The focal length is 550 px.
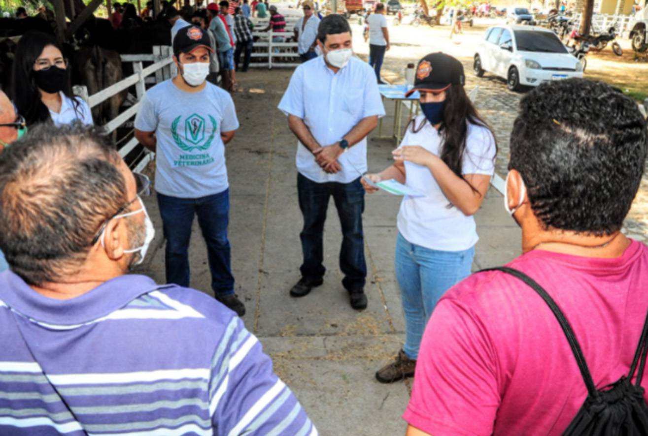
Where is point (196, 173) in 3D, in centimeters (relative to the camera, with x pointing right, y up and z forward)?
(-87, 30, 376)

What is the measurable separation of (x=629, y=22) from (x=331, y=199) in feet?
103

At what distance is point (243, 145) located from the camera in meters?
8.89

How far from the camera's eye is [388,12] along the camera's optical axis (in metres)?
57.3

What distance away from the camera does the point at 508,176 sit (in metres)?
1.44

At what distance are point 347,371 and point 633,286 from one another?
8.33 feet

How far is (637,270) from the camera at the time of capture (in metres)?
1.33

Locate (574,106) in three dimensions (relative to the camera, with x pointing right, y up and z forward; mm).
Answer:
(589, 263, 1287)

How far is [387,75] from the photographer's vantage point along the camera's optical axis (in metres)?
17.3

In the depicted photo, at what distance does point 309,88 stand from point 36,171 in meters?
2.97

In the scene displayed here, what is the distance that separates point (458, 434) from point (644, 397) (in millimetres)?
471

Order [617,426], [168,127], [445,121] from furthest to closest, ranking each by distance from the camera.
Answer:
[168,127], [445,121], [617,426]

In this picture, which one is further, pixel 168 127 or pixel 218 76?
pixel 218 76

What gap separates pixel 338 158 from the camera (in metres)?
4.00

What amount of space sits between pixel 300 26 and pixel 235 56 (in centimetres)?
237

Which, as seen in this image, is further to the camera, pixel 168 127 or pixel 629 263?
pixel 168 127

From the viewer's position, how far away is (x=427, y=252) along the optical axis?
2.91 m

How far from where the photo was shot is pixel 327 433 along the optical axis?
10.2 ft

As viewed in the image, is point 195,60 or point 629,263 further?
point 195,60

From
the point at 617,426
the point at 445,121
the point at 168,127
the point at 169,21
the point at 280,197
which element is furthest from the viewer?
the point at 169,21

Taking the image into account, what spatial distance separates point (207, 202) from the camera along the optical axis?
3873 mm

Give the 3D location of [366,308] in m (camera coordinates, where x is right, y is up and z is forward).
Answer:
(0.34, -0.72, 4.36)

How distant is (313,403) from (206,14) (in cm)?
1238
